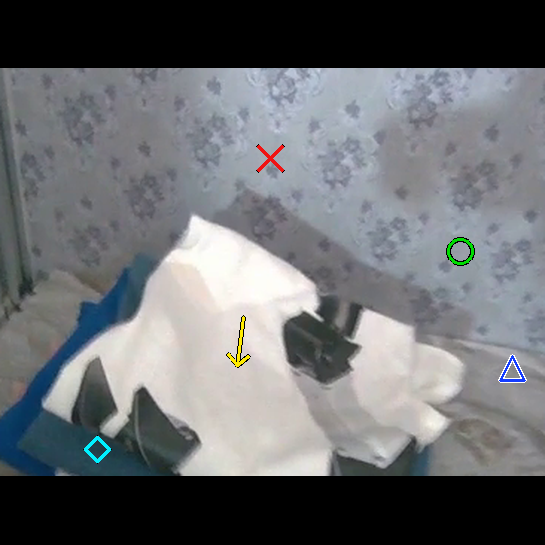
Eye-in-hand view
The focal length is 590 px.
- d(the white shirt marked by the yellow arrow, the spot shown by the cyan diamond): 101 mm
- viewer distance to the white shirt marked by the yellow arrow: 379 mm
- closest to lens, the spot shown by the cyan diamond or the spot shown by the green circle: the spot shown by the cyan diamond
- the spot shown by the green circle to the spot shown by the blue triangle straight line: 129 mm
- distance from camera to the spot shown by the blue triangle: 565 mm
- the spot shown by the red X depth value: 522 mm
